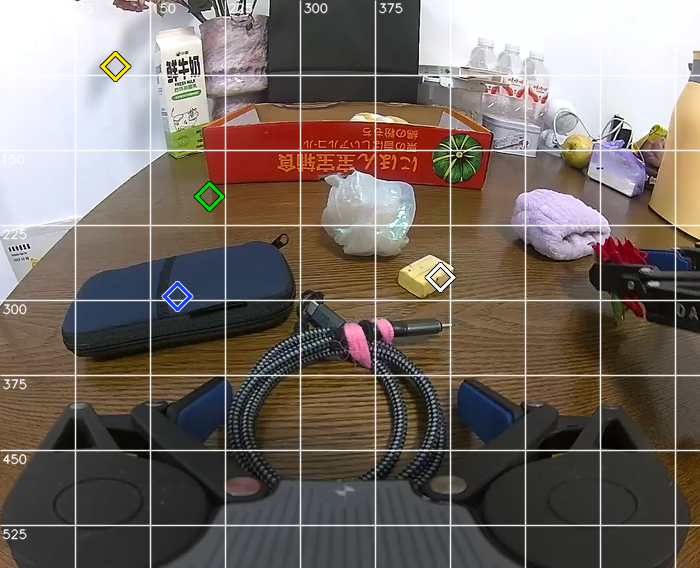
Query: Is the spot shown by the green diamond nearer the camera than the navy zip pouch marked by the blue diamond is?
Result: no
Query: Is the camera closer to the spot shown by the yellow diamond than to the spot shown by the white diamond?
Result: no
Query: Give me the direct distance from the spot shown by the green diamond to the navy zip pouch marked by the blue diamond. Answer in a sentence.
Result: The distance of the spot shown by the green diamond from the navy zip pouch marked by the blue diamond is about 229 mm.
